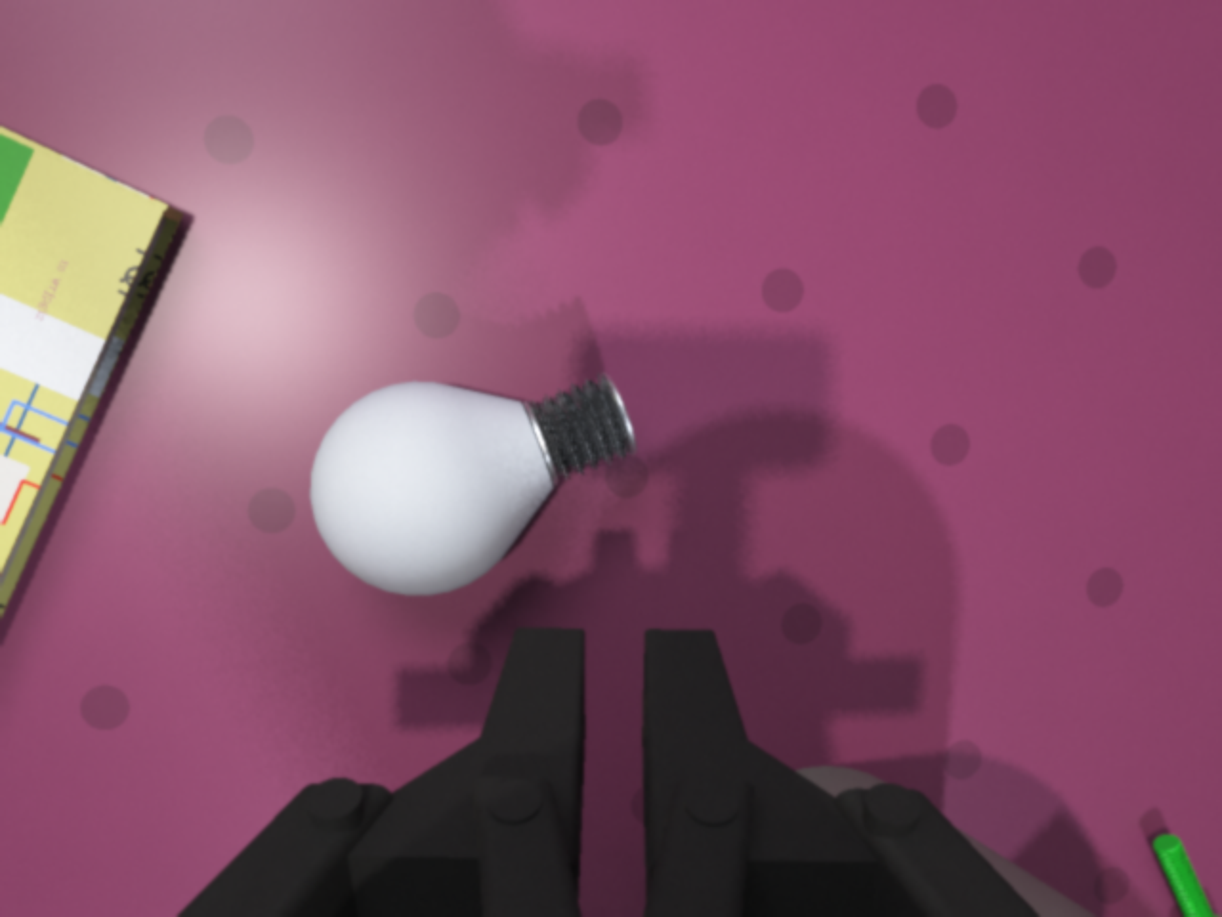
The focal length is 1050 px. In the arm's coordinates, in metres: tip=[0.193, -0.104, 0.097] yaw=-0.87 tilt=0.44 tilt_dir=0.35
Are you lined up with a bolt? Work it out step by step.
Bolt: pixel (1182, 877)
Spot straight below the gripper: (538, 531)
Error right in the picture ≈ 0.144 m
Error up in the picture ≈ -0.080 m
Picture right, in the arm's axes = (cos(yaw), sin(yaw)) = (cos(-0.87), sin(-0.87)) = (0.645, -0.764)
Picture up, in the arm's axes = (-sin(yaw), cos(yaw)) = (0.764, 0.645)
Move = error right × picture right + error up × picture up = 0.144 × (0.645, -0.764) + (-0.080) × (0.764, 0.645) = (0.032, -0.162) m
New position = tip + move = (0.193, -0.104) + (0.032, -0.162) = (0.225, -0.266) m
Distance to move = √(0.032² + (-0.162)²) = 0.165 m
Lined up (within 0.02 m)? 0.165 ≥ 0.02, so no
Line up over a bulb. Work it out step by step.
Bulb: pixel (451, 476)
Spot straight below the gripper: (538, 531)
Error right in the picture ≈ -0.018 m
Error up in the picture ≈ 0.016 m
Picture right, in the arm's axes = (cos(yaw), sin(yaw)) = (cos(-0.87), sin(-0.87)) = (0.645, -0.764)
Picture up, in the arm's axes = (-sin(yaw), cos(yaw)) = (0.764, 0.645)
Move = error right × picture right + error up × picture up = -0.018 × (0.645, -0.764) + 0.016 × (0.764, 0.645) = (0.001, 0.024) m
New position = tip + move = (0.193, -0.104) + (0.001, 0.024) = (0.194, -0.080) m
Distance to move = √(0.001² + 0.024²) = 0.024 m
Lined up already (within 0.02 m)? 0.024 ≥ 0.02, so no
